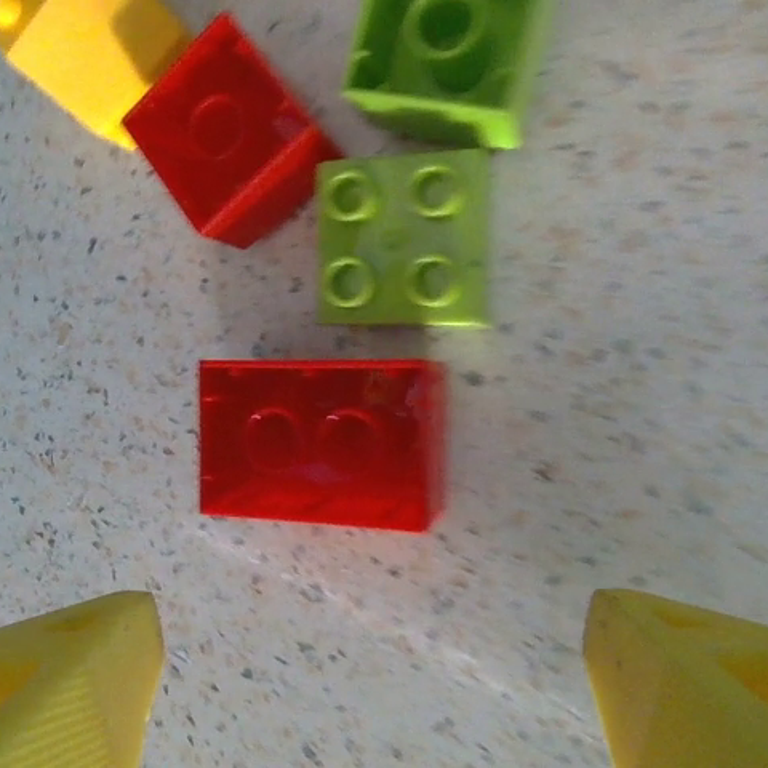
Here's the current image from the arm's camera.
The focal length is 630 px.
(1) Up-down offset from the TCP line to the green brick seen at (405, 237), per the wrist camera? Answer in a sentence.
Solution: In tool coordinates, the vertical delta from the gripper's pointing axis to the green brick seen at (405, 237) is 4.6 cm up.
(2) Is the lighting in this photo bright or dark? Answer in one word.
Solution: Bright
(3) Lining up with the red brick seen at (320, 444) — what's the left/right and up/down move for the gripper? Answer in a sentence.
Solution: Pointing the fingers straight at the red brick seen at (320, 444) calls for a shift of 1.0 cm left and 0.9 cm up.
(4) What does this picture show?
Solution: Red, green and yellow toy building bricks lie on a pale speckled surface, with two yellow gripper fingers at the bottom corners.
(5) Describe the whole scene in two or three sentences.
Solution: Several plastic toy bricks are scattered on a light, speckled surface. Two red bricks, two green bricks and a yellow piece at the top left edge can be seen, some of them turned to show their hollow undersides. The yellow tips of a gripper reach in from the lower left and lower right, holding nothing.
